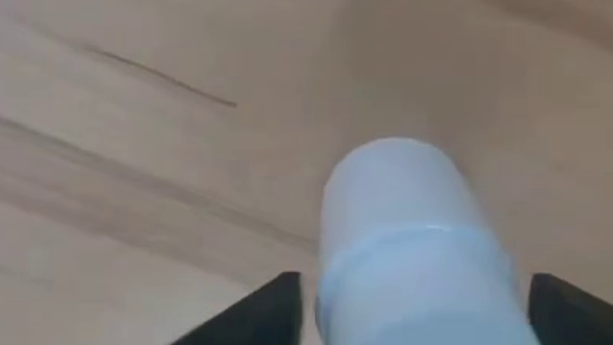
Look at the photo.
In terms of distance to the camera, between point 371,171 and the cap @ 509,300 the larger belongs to point 371,171.
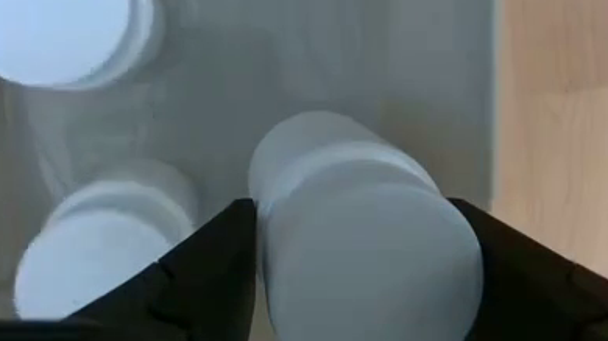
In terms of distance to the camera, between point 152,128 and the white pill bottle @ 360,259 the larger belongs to point 152,128.
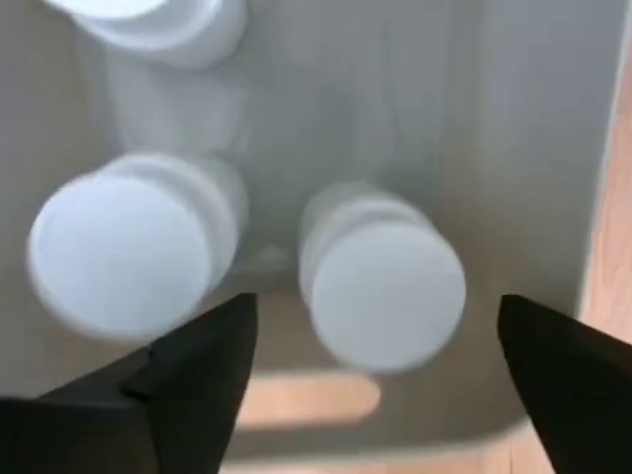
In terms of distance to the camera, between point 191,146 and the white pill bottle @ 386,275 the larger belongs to point 191,146.
